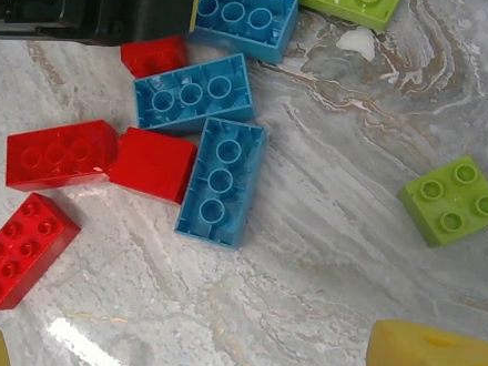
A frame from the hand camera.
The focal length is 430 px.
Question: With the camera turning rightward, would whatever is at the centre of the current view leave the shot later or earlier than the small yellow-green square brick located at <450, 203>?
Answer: earlier

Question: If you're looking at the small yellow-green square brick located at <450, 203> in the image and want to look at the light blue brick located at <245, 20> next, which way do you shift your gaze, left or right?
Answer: left

